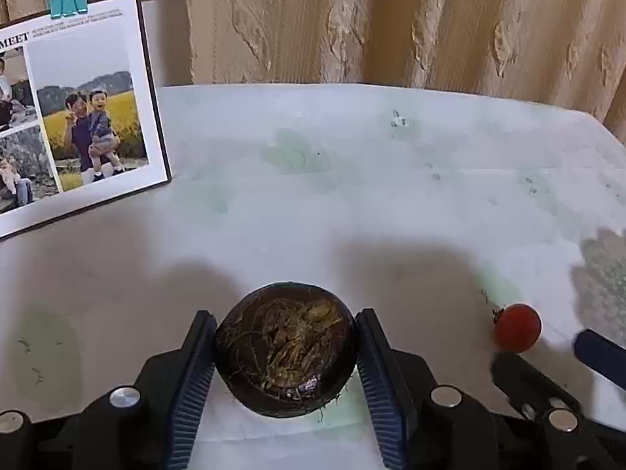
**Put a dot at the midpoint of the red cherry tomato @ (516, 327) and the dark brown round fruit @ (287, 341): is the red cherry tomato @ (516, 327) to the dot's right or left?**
right

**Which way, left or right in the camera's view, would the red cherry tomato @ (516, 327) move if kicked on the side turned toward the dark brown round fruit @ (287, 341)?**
right

